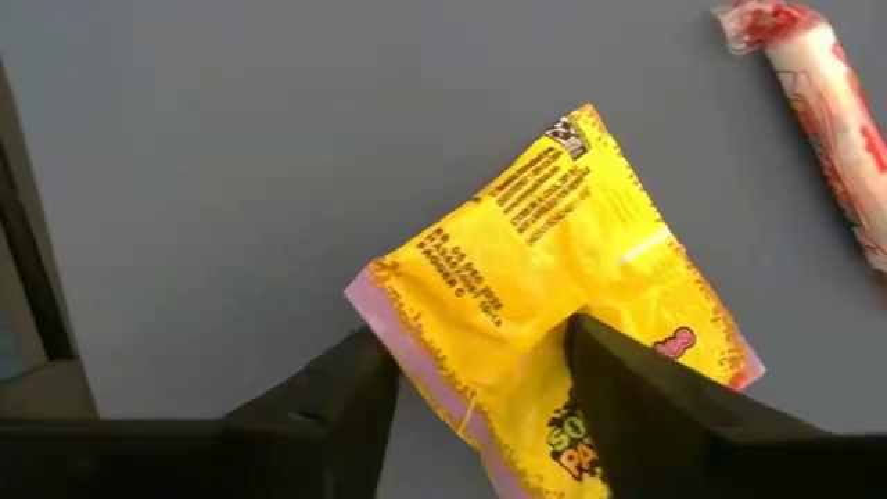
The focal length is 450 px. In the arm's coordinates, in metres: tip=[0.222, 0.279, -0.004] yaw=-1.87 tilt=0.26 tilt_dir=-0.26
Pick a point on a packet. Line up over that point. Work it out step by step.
Packet: pixel (559, 247)
Spot straight below the gripper: (490, 328)
Error right in the image ~ 0.015 m
Error up in the image ~ 0.020 m
Image right, in the arm's axes = (cos(yaw), sin(yaw)) = (cos(-1.87), sin(-1.87)) = (-0.295, -0.956)
Image up, in the arm's axes = (-sin(yaw), cos(yaw)) = (0.956, -0.295)
Move = error right * image right + error up * image up = 0.015 * (-0.295, -0.956) + 0.020 * (0.956, -0.295) = (0.015, -0.020) m
Target = tip + move = (0.222, 0.279) + (0.015, -0.020) = (0.237, 0.259) m
Length of the move = sqrt(0.015**2 + (-0.020)**2) = 0.025 m
Lined up before moving (within 0.02 m)? 0.025 >= 0.02, so no
